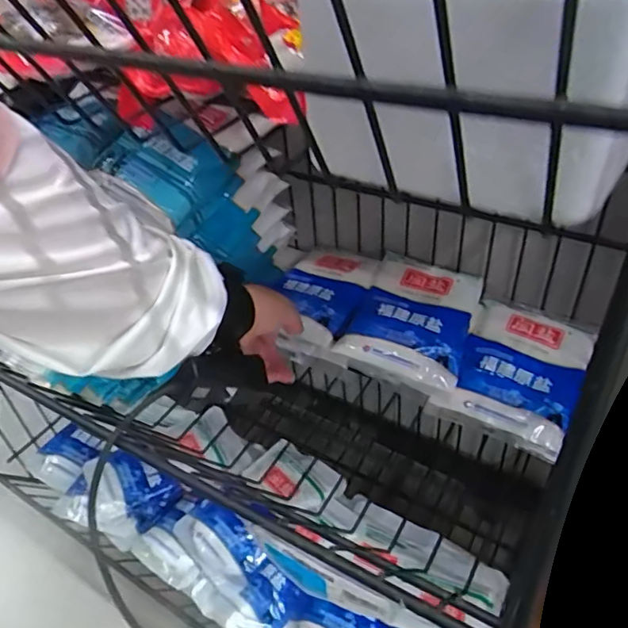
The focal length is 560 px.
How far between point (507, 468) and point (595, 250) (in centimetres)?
35.8

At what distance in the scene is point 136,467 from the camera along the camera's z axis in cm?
64.0

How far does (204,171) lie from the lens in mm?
496

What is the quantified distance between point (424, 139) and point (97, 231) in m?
0.19

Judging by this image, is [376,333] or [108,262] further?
[376,333]

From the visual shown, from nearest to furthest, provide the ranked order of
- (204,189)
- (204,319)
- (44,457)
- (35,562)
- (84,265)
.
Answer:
(84,265) → (204,319) → (204,189) → (44,457) → (35,562)

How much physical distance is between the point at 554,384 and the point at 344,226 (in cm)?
29.2

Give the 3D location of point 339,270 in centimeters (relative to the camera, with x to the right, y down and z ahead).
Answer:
(2.9, -4.8, 62.1)

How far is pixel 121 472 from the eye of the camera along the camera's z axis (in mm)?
630

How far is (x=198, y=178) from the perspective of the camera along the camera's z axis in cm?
49.7

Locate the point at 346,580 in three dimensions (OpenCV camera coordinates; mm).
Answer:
(16, 133, 277)

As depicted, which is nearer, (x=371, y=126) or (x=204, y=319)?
(x=371, y=126)

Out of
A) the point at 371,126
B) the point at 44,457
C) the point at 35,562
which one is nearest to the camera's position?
the point at 371,126

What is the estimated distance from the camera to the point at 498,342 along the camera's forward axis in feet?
1.75

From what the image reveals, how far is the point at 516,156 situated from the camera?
194 millimetres

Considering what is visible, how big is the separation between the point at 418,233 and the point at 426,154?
16.51 inches

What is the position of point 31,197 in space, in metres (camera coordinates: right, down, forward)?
(-0.133, -0.055, 0.261)

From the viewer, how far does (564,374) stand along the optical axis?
0.50 meters

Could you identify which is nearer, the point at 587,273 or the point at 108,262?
the point at 108,262

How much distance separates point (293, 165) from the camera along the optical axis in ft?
2.07

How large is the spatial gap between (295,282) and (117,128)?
0.771 feet

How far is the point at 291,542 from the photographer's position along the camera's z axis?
0.29 m

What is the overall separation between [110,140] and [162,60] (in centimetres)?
34.6
